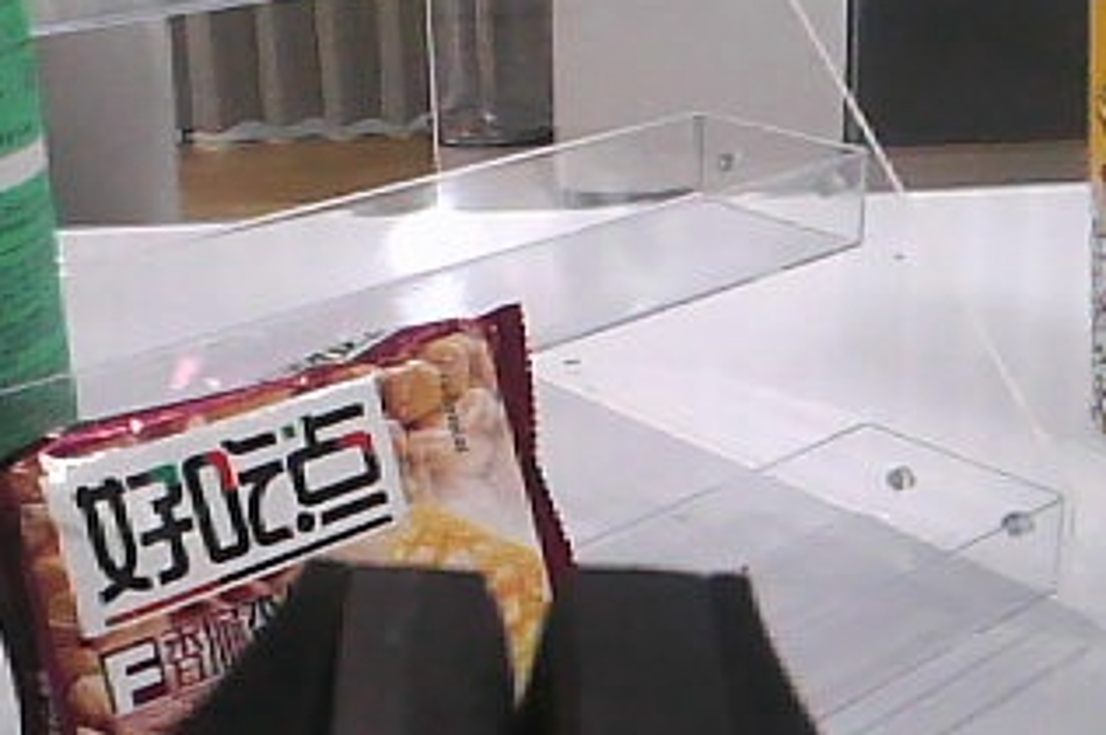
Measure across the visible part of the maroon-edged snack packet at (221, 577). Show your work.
Real size: about 13.1 cm
Endpoints: (4, 641), (545, 483)
Apparent size = sqrt((545 - 4)^2 + (641 - 483)^2) = 564 px
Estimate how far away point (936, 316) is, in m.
0.752
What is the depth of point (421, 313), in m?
0.430
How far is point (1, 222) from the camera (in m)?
0.365
